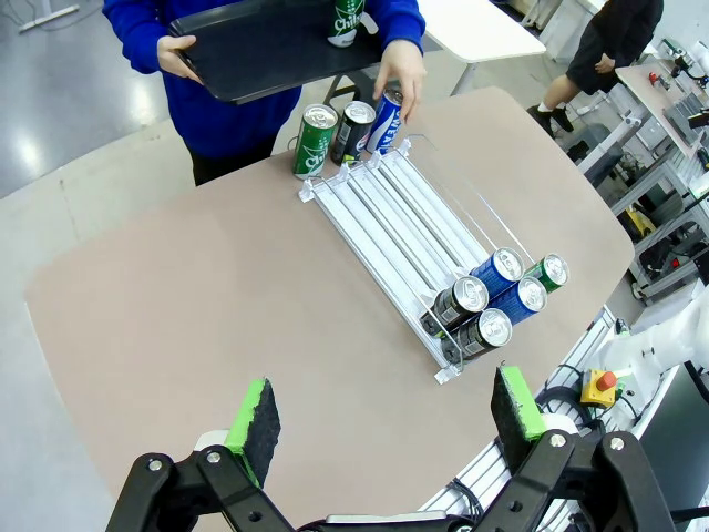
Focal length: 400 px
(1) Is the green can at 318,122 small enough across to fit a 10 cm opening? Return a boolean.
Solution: true
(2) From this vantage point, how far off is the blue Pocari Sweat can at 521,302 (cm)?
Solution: Roughly 51.2 cm.
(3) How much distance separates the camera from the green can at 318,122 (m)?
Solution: Estimated at 0.562 m.
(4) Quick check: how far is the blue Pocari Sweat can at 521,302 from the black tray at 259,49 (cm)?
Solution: Around 56.4 cm.
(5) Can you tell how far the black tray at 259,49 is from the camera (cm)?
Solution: Approximately 58.2 cm.
